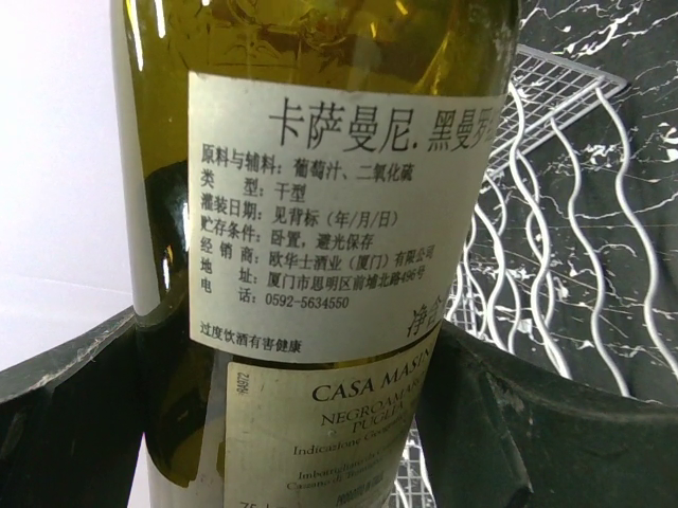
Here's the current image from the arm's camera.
- camera range to the surface at 661,367 (inches): 12.7
- shallower of the surface at 135,69 and the surface at 428,356: surface at 135,69
- sensor-to-surface at 535,135 distance (inches): 17.6
- depth reading for the surface at 127,397 (inches): 4.3
- the surface at 45,49 distance from lens (inches): 20.4
